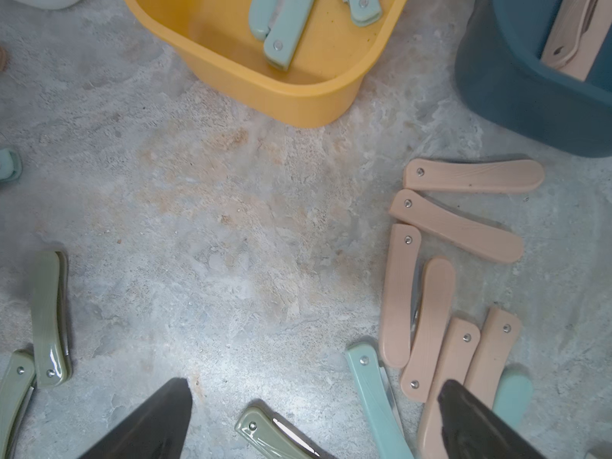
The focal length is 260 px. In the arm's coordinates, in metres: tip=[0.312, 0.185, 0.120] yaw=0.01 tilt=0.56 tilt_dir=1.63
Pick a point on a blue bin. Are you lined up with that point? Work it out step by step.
Blue bin: pixel (497, 77)
Spot straight below the gripper: (318, 324)
Gap right in the picture ~ 0.110 m
Gap up in the picture ~ 0.151 m
Picture right, in the arm's axes = (cos(yaw), sin(yaw)) = (cos(0.01), sin(0.01)) = (1.000, 0.010)
Picture up, in the arm's axes = (-sin(yaw), cos(yaw)) = (-0.010, 1.000)
Move = gap right * picture right + gap up * picture up = 0.110 * (1.000, 0.010) + 0.151 * (-0.010, 1.000) = (0.108, 0.152) m
Target = tip + move = (0.312, 0.185) + (0.108, 0.152) = (0.420, 0.337) m
Distance to move = sqrt(0.108**2 + 0.152**2) = 0.186 m
Lined up (within 0.02 m)? 0.186 >= 0.02, so no
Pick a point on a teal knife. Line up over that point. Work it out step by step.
Teal knife: pixel (369, 375)
Spot straight below the gripper: (318, 324)
Gap right in the picture ~ 0.039 m
Gap up in the picture ~ -0.032 m
Picture right, in the arm's axes = (cos(yaw), sin(yaw)) = (cos(0.01), sin(0.01)) = (1.000, 0.010)
Picture up, in the arm's axes = (-sin(yaw), cos(yaw)) = (-0.010, 1.000)
Move = gap right * picture right + gap up * picture up = 0.039 * (1.000, 0.010) + (-0.032) * (-0.010, 1.000) = (0.039, -0.032) m
Target = tip + move = (0.312, 0.185) + (0.039, -0.032) = (0.351, 0.153) m
Distance to move = sqrt(0.039**2 + (-0.032)**2) = 0.050 m
Lined up to begin with (within 0.02 m)? 0.050 >= 0.02, so no
